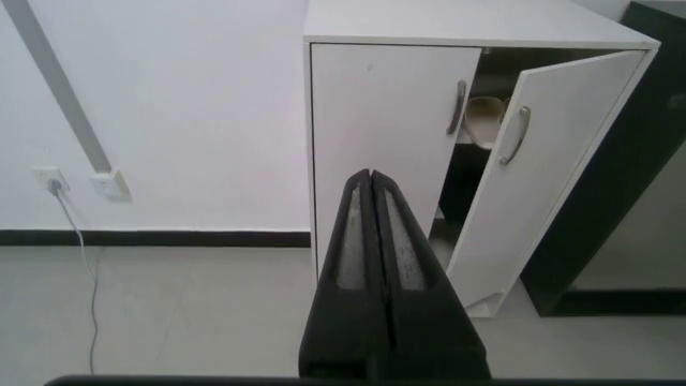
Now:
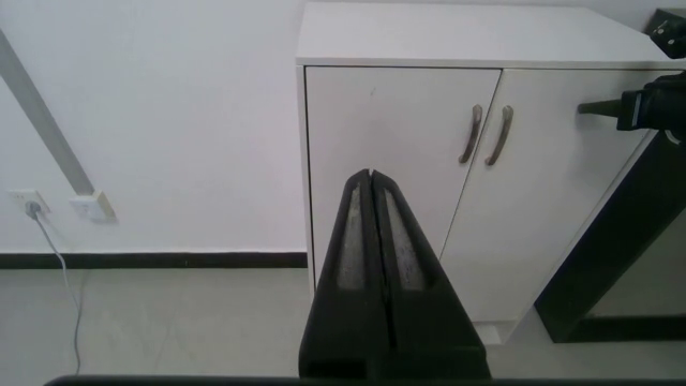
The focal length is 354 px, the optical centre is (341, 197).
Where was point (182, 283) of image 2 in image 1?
[192, 260]
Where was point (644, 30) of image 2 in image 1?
[620, 21]
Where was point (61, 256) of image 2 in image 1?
[80, 233]
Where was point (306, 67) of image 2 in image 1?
[312, 44]
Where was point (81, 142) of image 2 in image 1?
[103, 121]
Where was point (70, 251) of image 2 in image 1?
[88, 228]
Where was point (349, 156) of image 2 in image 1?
[349, 126]
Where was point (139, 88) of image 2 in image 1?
[158, 71]
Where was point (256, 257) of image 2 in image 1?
[261, 236]
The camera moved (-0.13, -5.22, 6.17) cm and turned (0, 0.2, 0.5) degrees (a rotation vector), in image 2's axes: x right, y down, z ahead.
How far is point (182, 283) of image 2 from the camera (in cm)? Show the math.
In image 1: (192, 260)
Lens distortion: small
Without the rotation = (192, 260) rotated by (0, -0.2, -0.5) degrees = (191, 261)
Disparity in y = 261 - 283 = -22 px
Pixels from centre = 261 - 197 = 64 px
Depth = (focal length × move down - pixels from centre × move ahead) / disparity = (354 × (-5.22) - 64 × 6.17) / (-22) = (-1847.88 - 394.88) / (-22) = -2242.76 / (-22) = 101.9 cm
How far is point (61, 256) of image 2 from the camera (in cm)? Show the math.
In image 1: (80, 233)
Lens distortion: small
Without the rotation = (80, 233) rotated by (0, -0.2, -0.5) degrees = (78, 235)
Disparity in y = 235 - 256 = -21 px
Pixels from centre = 235 - 197 = 38 px
Depth = (focal length × move down - pixels from centre × move ahead) / disparity = (354 × (-5.22) - 38 × 6.17) / (-21) = (-1847.88 - 234.46) / (-21) = -2082.34 / (-21) = 99.2 cm
